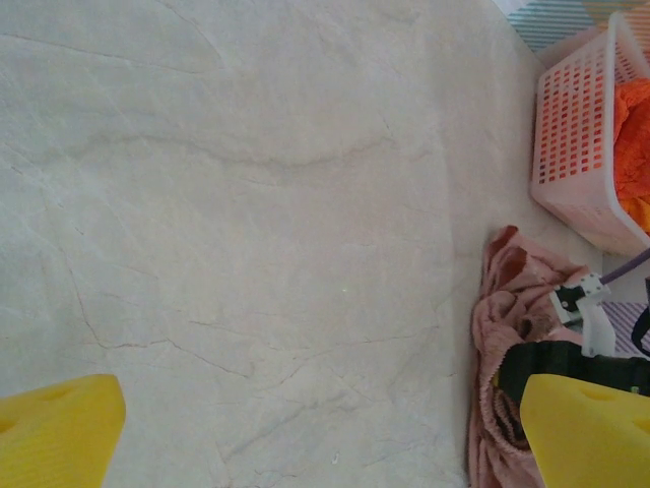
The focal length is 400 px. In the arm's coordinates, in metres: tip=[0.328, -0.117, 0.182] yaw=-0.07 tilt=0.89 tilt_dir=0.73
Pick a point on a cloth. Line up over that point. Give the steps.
Cloth: at (513, 310)
Where the gripper would land: (125, 341)
Gap right in the image ≈ 0.382 m
Gap up in the image ≈ 0.009 m
Image right, in the arm's axes = (cos(yaw), sin(yaw)) = (cos(-0.07), sin(-0.07)) = (0.998, -0.070)
Image up, in the arm's axes = (-sin(yaw), cos(yaw)) = (0.070, 0.998)
Move = gap right × image right + gap up × image up = 0.382 × (0.998, -0.070) + 0.009 × (0.070, 0.998) = (0.382, -0.018) m
New position = tip + move = (0.328, -0.117) + (0.382, -0.018) = (0.710, -0.135) m
Length of the move = √(0.382² + (-0.018)²) = 0.382 m
Lined up before moving (within 0.02 m)? 0.382 ≥ 0.02, so no
